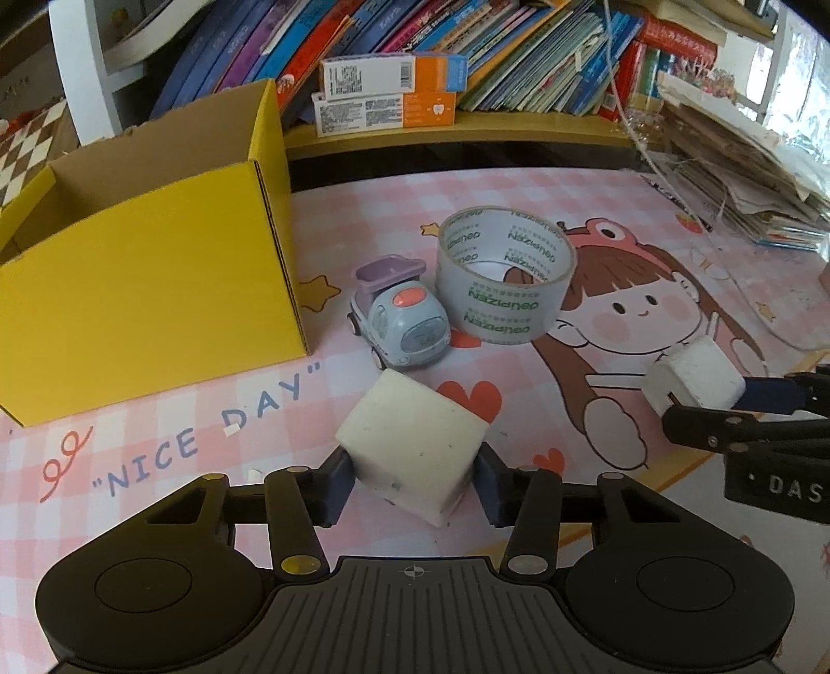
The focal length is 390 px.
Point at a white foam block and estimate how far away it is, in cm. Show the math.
Location: (413, 443)
Opposite edges: (351, 411), (469, 479)
Size in the image = √((469 - 351)² + (479 - 411)²) = 136 px
Actual size ≈ 5.1 cm
Depth = focal length · actual size / size in the image = 390 · 5.1 / 136 = 14.6 cm
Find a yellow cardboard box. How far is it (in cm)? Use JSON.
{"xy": [151, 272], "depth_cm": 13.7}
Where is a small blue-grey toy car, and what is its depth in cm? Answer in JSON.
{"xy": [396, 314], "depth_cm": 18.4}
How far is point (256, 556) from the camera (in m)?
0.145
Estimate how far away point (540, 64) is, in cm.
36.2
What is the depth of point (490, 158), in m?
0.529
